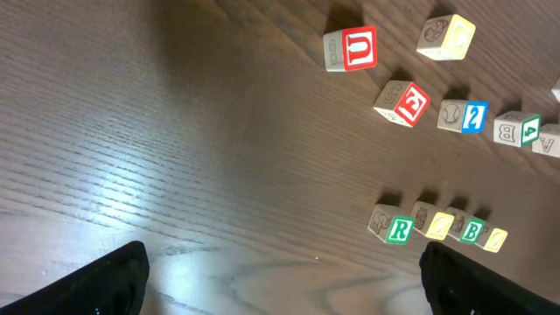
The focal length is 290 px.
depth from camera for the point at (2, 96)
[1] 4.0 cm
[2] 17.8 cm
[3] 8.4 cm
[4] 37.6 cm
[2]
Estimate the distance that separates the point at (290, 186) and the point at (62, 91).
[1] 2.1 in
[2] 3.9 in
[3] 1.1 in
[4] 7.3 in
[4]
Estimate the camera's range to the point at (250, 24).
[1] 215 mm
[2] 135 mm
[1]
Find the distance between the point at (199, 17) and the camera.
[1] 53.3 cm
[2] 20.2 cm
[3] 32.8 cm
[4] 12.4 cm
[2]
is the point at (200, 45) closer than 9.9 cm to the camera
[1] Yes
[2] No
[2]
